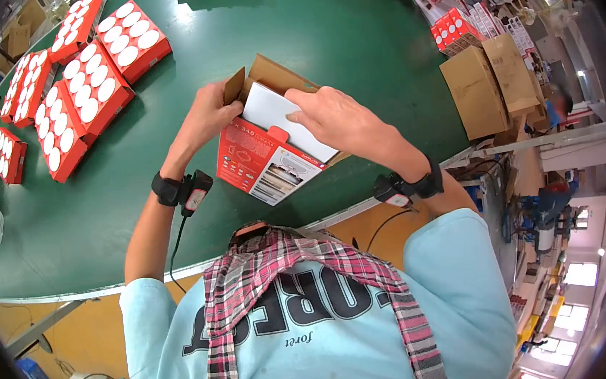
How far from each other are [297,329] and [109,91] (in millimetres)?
693

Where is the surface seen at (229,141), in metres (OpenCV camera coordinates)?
(-0.133, -0.086, 0.383)

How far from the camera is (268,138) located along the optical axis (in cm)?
32.8

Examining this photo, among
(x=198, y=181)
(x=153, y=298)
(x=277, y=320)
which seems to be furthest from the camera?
(x=198, y=181)

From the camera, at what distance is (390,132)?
232mm

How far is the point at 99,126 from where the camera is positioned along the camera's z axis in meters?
0.44

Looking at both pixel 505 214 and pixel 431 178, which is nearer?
pixel 431 178

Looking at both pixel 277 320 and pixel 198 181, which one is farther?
pixel 198 181

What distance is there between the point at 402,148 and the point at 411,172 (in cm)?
3.0

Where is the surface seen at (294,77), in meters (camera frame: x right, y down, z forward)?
(-0.011, -0.160, 0.292)

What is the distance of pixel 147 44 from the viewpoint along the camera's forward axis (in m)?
0.43

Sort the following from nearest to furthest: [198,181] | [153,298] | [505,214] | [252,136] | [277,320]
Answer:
[277,320], [153,298], [198,181], [252,136], [505,214]

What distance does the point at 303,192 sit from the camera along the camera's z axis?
0.66 m

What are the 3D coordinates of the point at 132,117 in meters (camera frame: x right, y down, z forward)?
(-0.524, -0.210, 0.512)

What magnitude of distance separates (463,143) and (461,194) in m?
0.91

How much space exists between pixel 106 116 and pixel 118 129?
2.44 inches

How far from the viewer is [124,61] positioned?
1.362 ft

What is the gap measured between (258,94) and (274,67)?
61 millimetres

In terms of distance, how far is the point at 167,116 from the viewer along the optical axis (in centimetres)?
55.8

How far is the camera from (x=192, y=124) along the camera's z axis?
0.823 ft

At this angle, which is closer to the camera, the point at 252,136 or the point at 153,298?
the point at 153,298

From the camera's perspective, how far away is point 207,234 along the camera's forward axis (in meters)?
0.61

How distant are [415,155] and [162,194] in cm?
31.4
